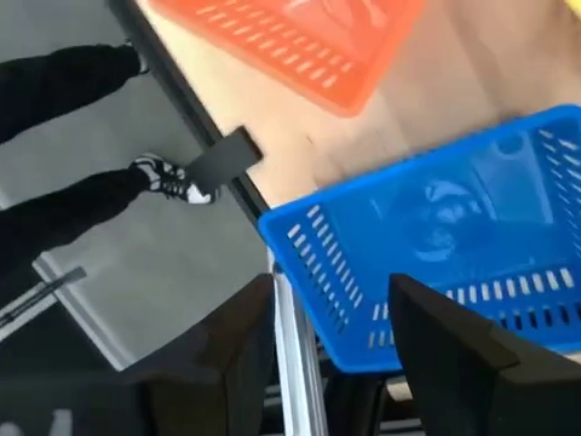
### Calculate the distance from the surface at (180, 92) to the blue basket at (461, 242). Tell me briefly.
That's roughly 20.4 cm.

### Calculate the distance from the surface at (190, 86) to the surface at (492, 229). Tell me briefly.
That's roughly 20.7 cm.

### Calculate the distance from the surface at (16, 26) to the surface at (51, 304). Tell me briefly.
That's roughly 114.0 cm.

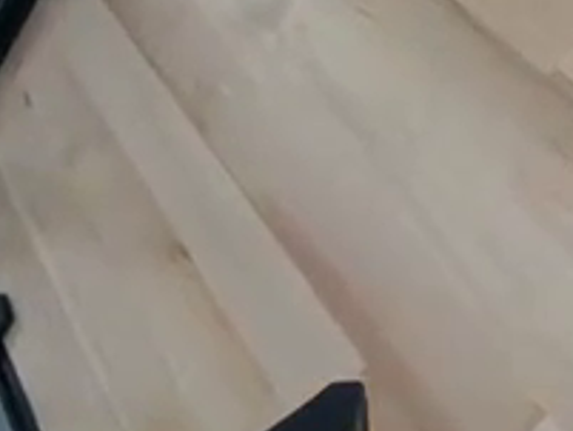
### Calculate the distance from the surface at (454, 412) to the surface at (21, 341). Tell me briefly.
That's roughly 33.4 cm.

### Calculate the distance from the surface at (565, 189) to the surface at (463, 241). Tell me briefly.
That's roughly 4.9 cm.

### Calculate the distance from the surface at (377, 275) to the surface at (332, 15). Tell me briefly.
That's roughly 13.8 cm.

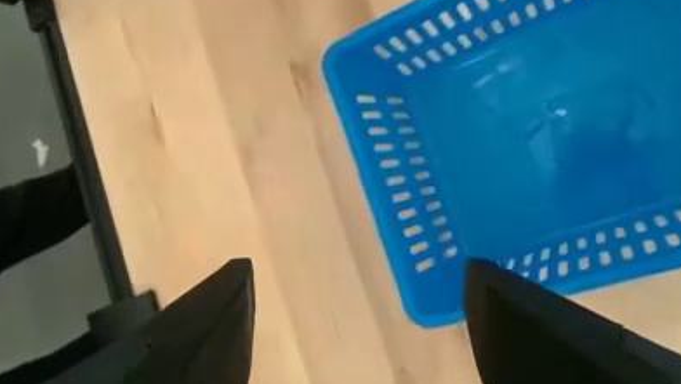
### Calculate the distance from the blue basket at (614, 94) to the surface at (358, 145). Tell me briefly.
That's roughly 10.6 cm.

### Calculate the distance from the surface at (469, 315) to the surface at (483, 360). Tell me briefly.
That's roughly 0.9 cm.

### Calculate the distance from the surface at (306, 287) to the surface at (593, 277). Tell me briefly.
That's roughly 14.8 cm.

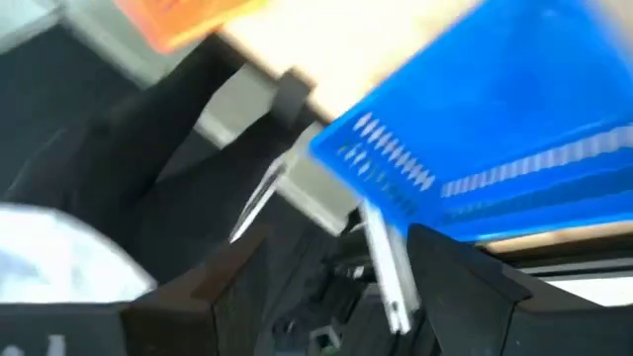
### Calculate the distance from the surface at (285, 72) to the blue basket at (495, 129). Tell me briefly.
That's roughly 15.2 cm.

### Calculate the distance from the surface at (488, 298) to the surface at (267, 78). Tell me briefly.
That's roughly 24.4 cm.

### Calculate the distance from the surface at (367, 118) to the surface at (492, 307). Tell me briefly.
That's roughly 18.4 cm.

